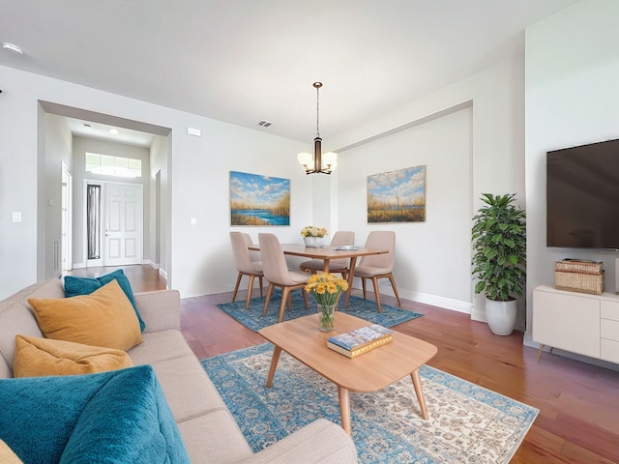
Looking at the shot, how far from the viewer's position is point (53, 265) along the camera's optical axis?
4395 mm

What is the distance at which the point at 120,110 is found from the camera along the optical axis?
3.53m

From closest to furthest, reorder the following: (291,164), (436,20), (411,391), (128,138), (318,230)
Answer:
(411,391)
(436,20)
(318,230)
(291,164)
(128,138)

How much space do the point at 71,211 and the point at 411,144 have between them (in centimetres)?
688

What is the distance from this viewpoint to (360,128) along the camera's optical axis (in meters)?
4.43

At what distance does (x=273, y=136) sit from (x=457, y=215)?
3.30 m

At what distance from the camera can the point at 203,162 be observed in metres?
4.20

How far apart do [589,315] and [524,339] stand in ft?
2.08

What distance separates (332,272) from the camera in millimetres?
3609

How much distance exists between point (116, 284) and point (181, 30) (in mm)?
2197

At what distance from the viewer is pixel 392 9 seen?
213 centimetres

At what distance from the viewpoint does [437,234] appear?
3570 millimetres

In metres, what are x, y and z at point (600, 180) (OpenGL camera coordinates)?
(2.13, 0.38, -2.01)

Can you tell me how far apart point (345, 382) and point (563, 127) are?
2.63 m

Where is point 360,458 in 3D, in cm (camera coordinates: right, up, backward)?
(22, -100, -121)

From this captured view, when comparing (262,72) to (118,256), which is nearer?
(262,72)

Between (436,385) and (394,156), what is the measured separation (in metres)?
3.21

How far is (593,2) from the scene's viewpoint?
2.08 m

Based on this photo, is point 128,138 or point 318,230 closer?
point 318,230

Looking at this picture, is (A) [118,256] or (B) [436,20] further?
(A) [118,256]

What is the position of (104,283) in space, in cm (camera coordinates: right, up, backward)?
(-112, -28, -151)

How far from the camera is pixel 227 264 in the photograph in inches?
176

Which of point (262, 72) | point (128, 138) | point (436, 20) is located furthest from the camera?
point (128, 138)
